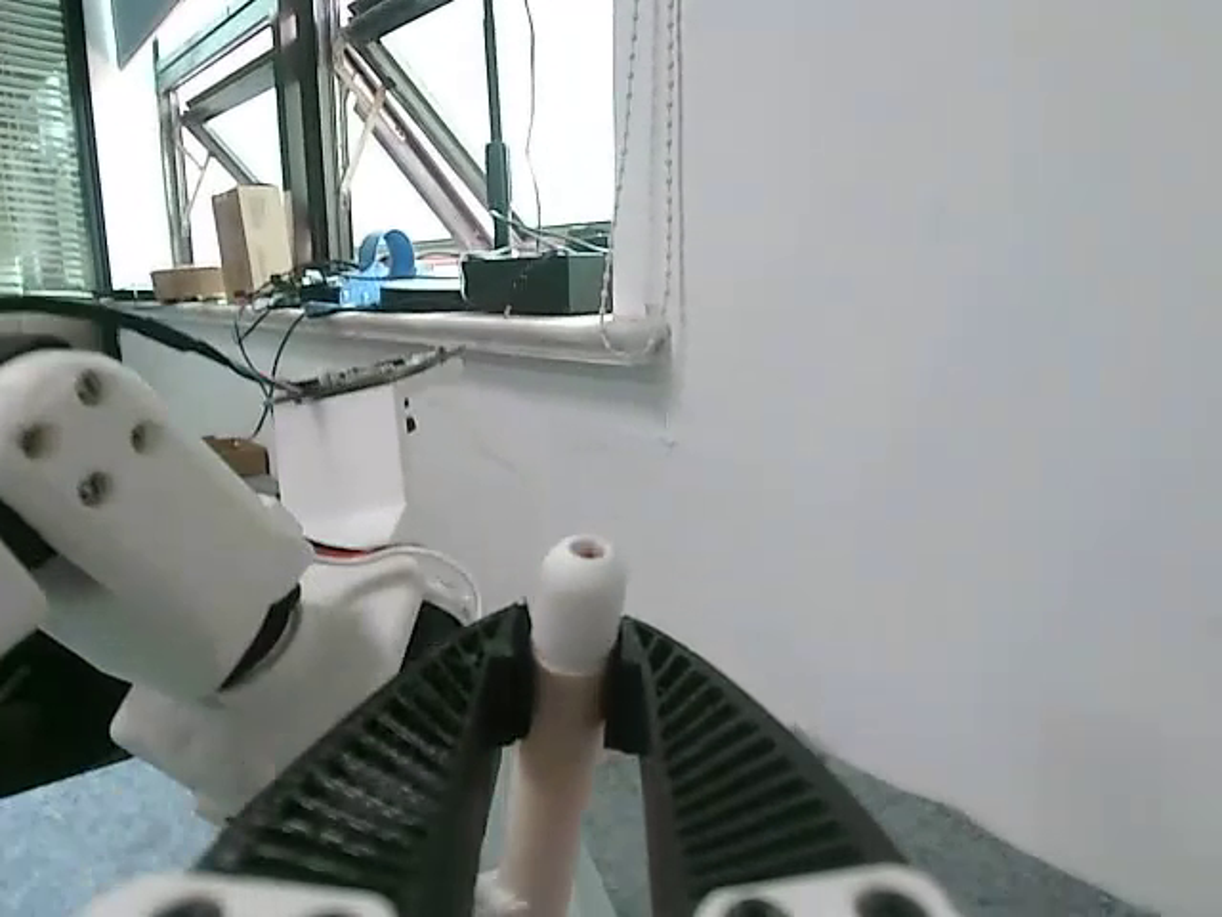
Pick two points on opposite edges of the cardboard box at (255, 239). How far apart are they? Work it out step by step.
Real span ≈ 12.4 cm
Endpoints: (218, 244), (291, 235)
Apparent span = √((291 − 218)² + (244 − 235)²) = 74 px
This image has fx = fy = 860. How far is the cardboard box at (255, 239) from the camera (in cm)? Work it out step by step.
Distance = focal length × real span ÷ apparent span = 860 × 12.4 ÷ 74 = 144.1 cm
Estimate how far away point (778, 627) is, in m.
0.574
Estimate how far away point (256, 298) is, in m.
1.288
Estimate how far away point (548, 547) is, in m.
0.772
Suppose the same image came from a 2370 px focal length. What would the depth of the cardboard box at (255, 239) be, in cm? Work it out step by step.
Distance = focal length × real span ÷ apparent span = 2370 × 12.4 ÷ 74 = 397.1 cm
